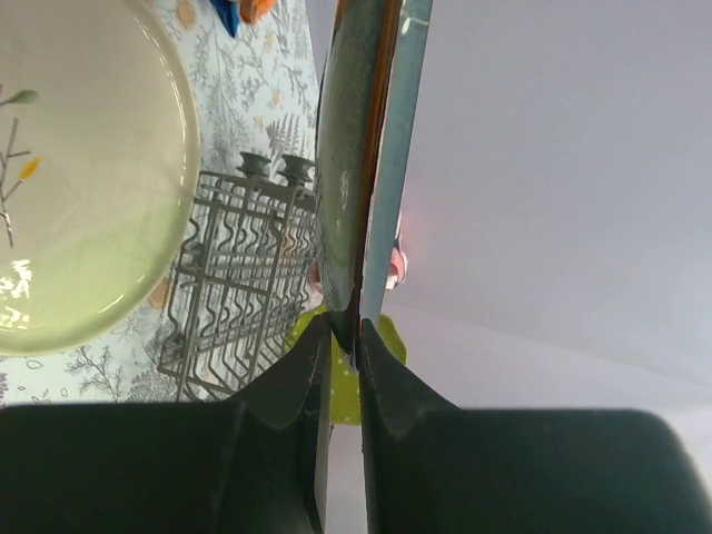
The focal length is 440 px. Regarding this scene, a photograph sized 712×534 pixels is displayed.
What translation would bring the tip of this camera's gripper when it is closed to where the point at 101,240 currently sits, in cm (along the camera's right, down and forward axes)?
(-15.3, -3.7, 12.2)

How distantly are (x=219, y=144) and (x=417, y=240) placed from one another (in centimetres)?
54.5

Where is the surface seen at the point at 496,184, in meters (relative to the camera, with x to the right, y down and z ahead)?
(0.228, -0.133, 0.664)

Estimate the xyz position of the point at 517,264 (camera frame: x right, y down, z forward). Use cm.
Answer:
(32.4, -1.3, 82.7)

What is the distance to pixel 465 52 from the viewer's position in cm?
50.0

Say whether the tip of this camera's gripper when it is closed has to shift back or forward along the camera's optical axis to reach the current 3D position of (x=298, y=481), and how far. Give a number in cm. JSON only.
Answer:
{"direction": "back", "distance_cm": 8.6}

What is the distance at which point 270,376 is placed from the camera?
91 mm

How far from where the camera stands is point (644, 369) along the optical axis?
1002mm

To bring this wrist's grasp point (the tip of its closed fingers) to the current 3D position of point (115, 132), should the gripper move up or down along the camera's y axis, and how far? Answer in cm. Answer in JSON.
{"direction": "up", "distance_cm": 10.2}

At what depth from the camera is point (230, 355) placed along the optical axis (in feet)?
1.657

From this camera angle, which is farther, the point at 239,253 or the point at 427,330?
the point at 427,330

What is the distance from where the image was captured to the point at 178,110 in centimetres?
31.0

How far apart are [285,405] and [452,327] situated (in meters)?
1.071

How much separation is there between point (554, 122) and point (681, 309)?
498mm

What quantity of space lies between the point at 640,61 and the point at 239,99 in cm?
41.3

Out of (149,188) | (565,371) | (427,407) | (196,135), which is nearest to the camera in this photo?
(427,407)

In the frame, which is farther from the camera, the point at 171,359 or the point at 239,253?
the point at 239,253

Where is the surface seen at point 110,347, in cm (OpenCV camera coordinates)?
(-17.0, 5.5, 31.1)

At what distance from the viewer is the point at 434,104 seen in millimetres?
572

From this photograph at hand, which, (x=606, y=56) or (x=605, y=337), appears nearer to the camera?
(x=606, y=56)

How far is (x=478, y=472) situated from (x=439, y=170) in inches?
26.84

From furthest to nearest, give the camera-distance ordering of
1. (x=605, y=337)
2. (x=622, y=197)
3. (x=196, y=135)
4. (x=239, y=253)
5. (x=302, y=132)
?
1. (x=605, y=337)
2. (x=622, y=197)
3. (x=302, y=132)
4. (x=239, y=253)
5. (x=196, y=135)

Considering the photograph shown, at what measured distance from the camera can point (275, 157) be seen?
19.73 inches

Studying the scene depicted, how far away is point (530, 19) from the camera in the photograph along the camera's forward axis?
1.465 feet

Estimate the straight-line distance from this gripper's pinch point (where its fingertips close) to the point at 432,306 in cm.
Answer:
96.8

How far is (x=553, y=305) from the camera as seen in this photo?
3.003 feet

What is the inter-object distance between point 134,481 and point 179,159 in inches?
12.98
